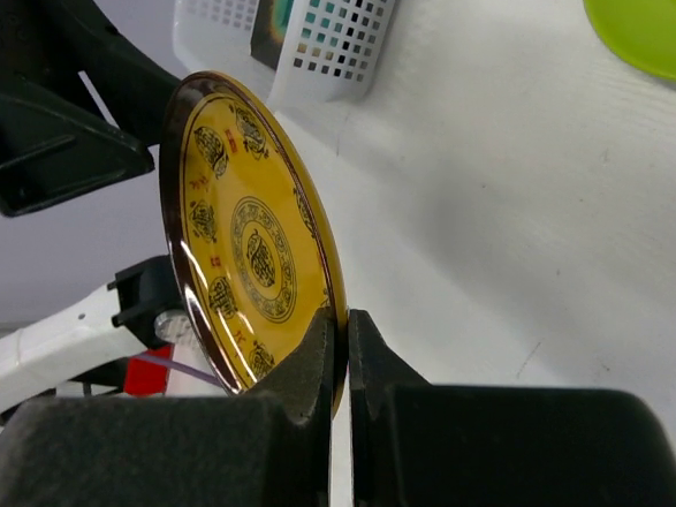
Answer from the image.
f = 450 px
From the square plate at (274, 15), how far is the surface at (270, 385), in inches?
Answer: I get 19 inches.
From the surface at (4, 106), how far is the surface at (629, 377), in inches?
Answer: I get 13 inches.
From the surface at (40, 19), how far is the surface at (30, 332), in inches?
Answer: I get 12 inches.
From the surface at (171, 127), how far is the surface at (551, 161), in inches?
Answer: I get 8 inches.
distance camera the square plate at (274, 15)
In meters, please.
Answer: I'd estimate 0.48 meters.
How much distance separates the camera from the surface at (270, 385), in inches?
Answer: Maybe 3 inches.
